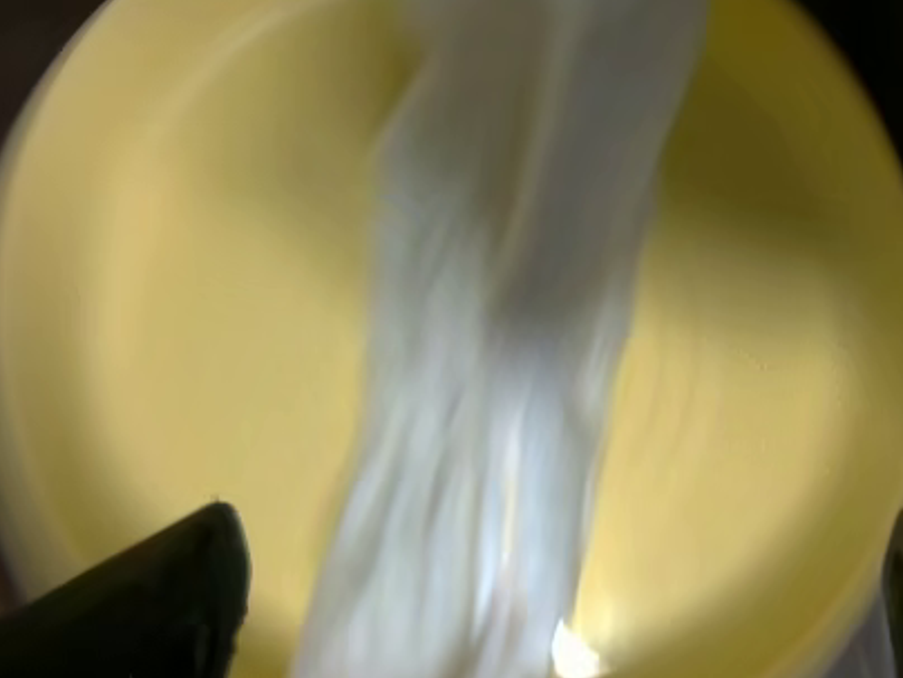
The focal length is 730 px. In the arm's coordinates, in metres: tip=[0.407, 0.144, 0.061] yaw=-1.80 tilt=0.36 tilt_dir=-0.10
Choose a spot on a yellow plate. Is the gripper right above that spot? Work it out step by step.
Yellow plate: pixel (164, 323)
Going straight down, the gripper lands at: (571, 443)
Error right in the image ≈ -0.090 m
Error up in the image ≈ 0.026 m
Image right, in the arm's axes = (cos(yaw), sin(yaw)) = (cos(-1.80), sin(-1.80)) = (-0.227, -0.974)
Image up, in the arm's axes = (-sin(yaw), cos(yaw)) = (0.974, -0.227)
Move = error right · image right + error up · image up = -0.090 · (-0.227, -0.974) + 0.026 · (0.974, -0.227) = (0.046, 0.082) m
Goal = tip + move = (0.407, 0.144) + (0.046, 0.082) = (0.453, 0.226) m
Length of the move = √(0.046² + 0.082²) = 0.094 m
Lined up (within 0.02 m)? 0.094 ≥ 0.02, so no
